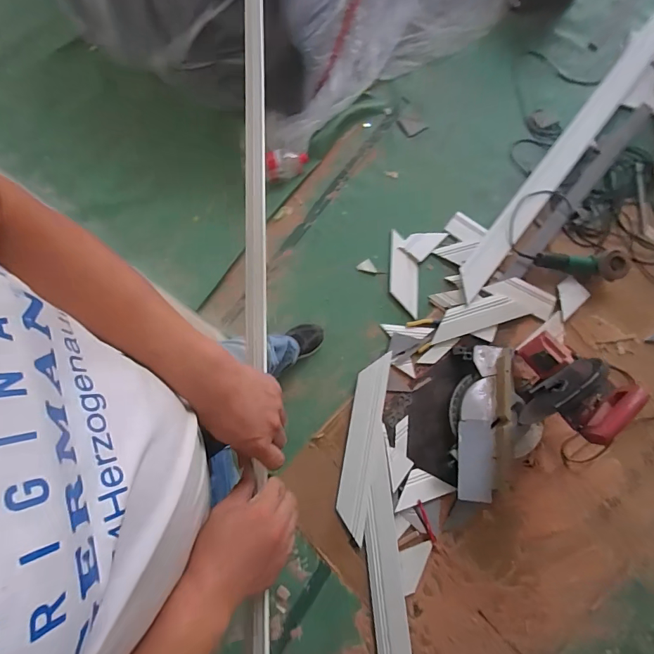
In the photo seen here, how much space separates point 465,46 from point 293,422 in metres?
1.652

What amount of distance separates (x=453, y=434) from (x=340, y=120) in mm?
1227

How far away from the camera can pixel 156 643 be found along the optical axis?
341mm

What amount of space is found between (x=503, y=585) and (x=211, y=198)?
1623 millimetres

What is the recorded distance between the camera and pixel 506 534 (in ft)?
4.005

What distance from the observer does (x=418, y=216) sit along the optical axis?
4.941 feet

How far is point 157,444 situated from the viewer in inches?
12.25

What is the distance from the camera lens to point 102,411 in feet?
0.921

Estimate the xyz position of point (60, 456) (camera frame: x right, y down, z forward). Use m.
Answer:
(-0.150, 0.073, 0.224)

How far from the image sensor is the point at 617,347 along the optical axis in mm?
1377

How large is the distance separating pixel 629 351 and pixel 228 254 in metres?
1.462

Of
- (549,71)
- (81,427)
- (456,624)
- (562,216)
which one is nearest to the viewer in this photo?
(81,427)

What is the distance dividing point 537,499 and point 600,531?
23.4 centimetres

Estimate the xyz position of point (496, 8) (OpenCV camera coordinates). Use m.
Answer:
(0.681, -1.285, 1.602)

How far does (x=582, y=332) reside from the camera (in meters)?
1.382

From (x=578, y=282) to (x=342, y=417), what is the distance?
3.181ft

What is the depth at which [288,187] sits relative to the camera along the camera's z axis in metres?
1.517

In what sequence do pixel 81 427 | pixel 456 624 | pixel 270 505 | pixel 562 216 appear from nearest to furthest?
pixel 81 427 → pixel 270 505 → pixel 456 624 → pixel 562 216

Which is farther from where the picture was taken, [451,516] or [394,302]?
[394,302]

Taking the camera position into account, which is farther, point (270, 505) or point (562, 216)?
point (562, 216)

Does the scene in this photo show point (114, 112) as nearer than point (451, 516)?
No

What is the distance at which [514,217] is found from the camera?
4.760 feet

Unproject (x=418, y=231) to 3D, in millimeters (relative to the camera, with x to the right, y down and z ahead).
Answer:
(344, -357, 1489)
